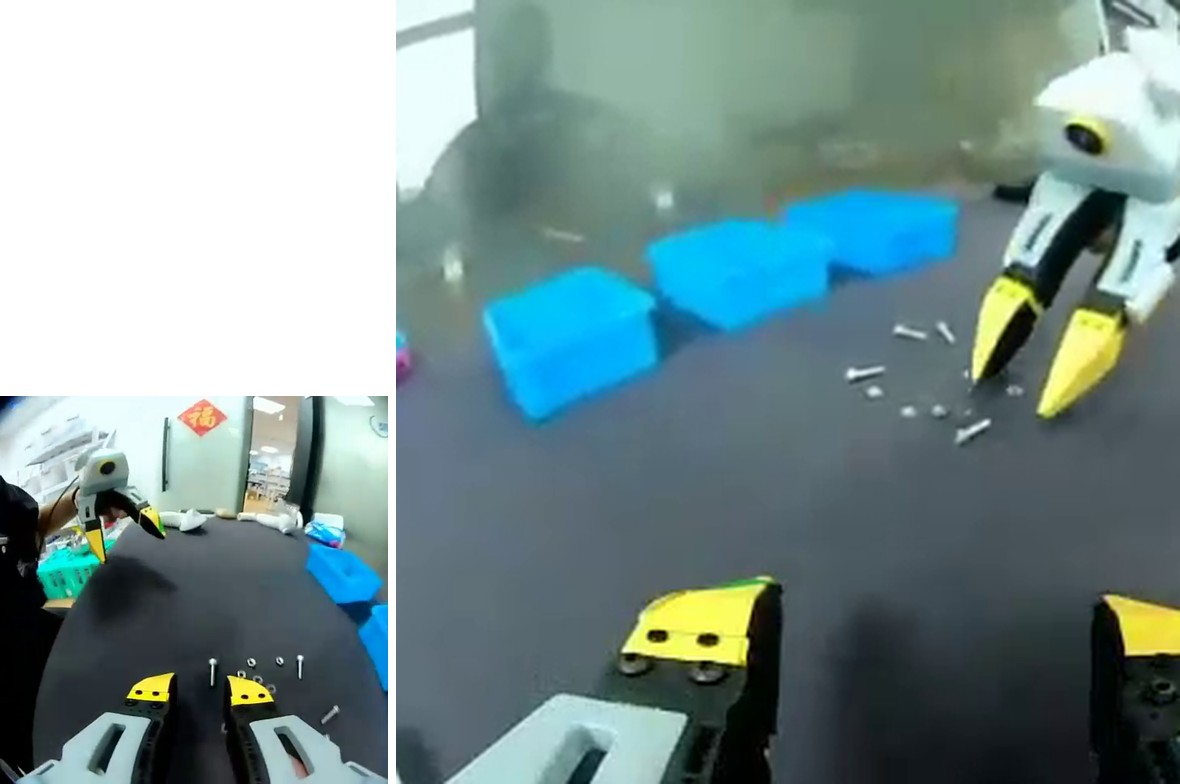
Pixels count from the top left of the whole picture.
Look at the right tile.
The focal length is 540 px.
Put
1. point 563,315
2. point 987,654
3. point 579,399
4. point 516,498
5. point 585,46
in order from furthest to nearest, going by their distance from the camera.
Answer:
point 585,46 > point 563,315 > point 579,399 > point 516,498 > point 987,654

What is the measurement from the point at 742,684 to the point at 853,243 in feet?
1.583

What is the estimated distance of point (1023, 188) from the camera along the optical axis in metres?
0.738

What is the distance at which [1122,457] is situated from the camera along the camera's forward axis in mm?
227

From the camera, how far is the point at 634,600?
0.206 metres

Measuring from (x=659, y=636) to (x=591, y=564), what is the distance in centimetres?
15.9

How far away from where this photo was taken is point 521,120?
0.499 meters

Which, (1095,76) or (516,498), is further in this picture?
(516,498)

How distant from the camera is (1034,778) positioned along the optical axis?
0.115 m

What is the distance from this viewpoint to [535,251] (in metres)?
0.575

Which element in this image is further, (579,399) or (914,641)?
(579,399)

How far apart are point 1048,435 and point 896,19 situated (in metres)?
0.781

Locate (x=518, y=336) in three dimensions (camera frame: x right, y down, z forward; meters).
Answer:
(-0.254, -0.046, 0.448)

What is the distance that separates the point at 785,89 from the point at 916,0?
1.030 feet

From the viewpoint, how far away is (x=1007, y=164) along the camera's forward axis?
1009 millimetres

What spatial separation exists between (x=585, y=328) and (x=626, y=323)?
0.101ft

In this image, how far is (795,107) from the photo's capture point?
2.292ft

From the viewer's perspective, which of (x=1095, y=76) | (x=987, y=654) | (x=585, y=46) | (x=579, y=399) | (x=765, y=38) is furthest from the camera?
(x=765, y=38)

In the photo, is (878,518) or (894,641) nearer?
(894,641)

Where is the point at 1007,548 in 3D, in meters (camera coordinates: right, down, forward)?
(0.086, 0.065, 0.198)

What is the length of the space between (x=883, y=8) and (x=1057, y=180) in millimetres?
660

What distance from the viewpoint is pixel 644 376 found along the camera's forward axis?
0.383 metres

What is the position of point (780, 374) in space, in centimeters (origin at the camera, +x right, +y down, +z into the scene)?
(-0.5, -1.2, 35.5)
